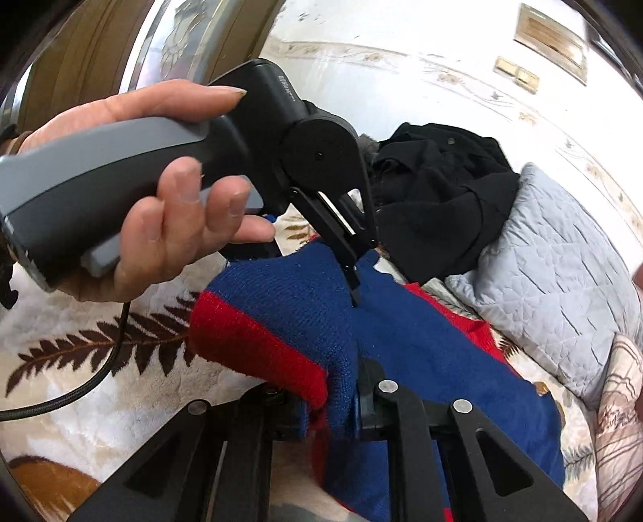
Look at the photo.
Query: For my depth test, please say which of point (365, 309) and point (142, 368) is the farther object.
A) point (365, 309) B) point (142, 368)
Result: A
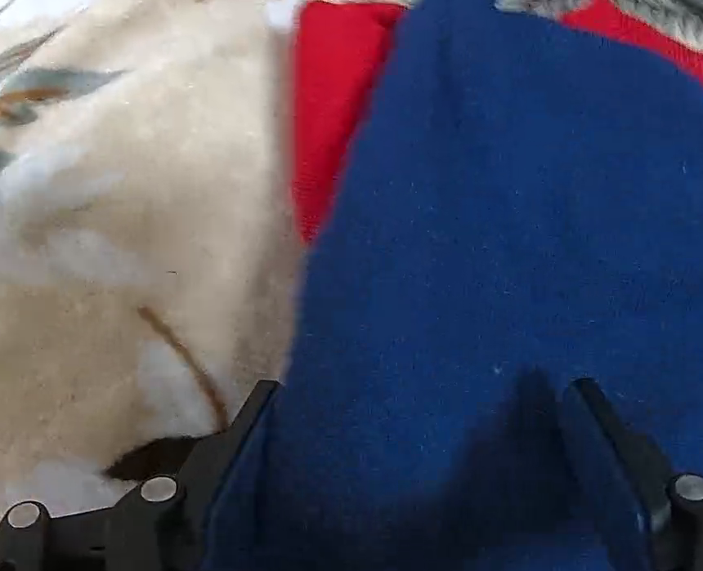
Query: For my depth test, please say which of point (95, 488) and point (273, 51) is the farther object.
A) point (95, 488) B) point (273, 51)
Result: B
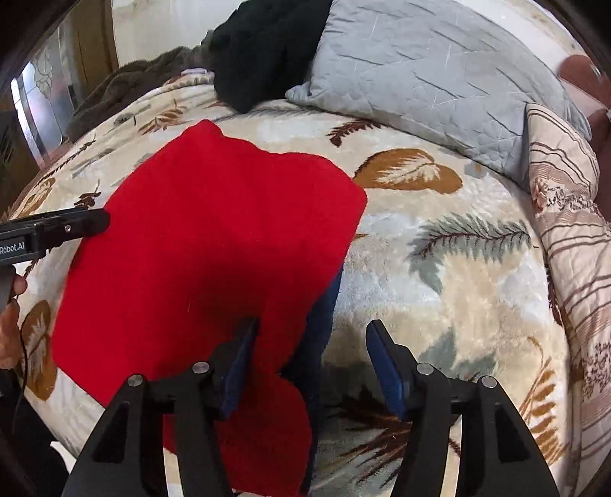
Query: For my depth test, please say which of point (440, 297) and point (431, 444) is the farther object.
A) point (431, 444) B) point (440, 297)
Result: B
